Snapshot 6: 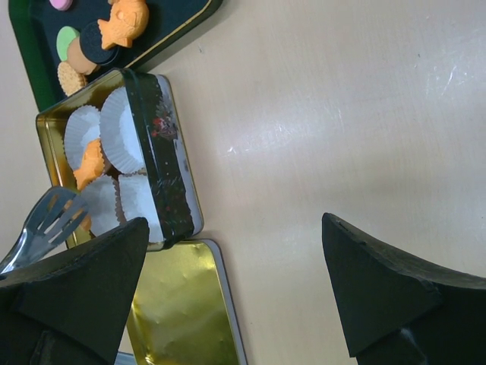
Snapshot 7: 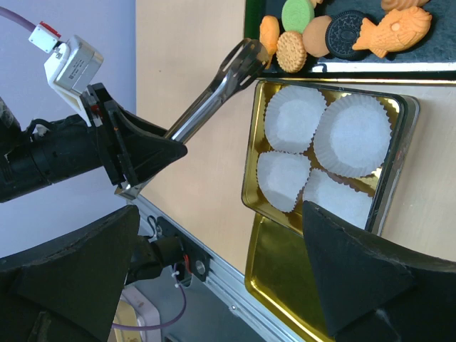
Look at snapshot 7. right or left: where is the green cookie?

right

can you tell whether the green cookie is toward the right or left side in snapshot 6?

left

